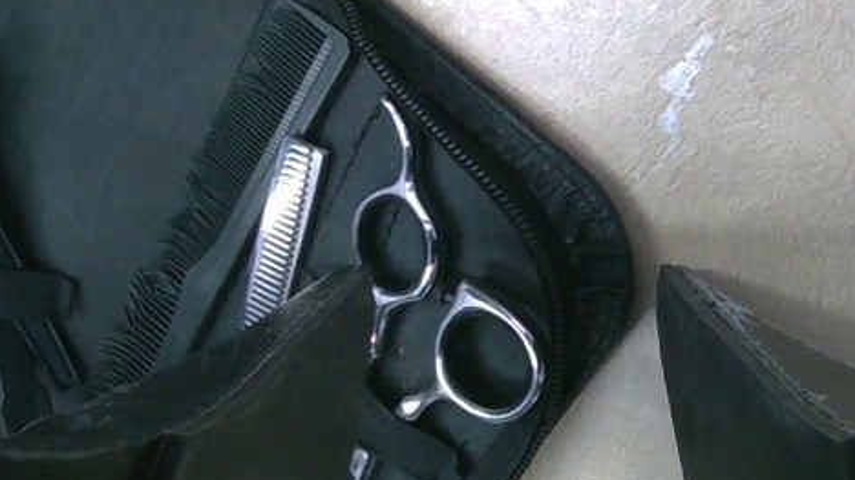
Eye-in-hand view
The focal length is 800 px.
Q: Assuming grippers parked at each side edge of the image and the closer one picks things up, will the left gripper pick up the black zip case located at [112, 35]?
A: Yes
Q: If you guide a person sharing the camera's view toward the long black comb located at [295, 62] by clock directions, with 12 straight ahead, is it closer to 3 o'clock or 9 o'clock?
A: 9 o'clock
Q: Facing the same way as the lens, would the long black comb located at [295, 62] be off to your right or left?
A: Left
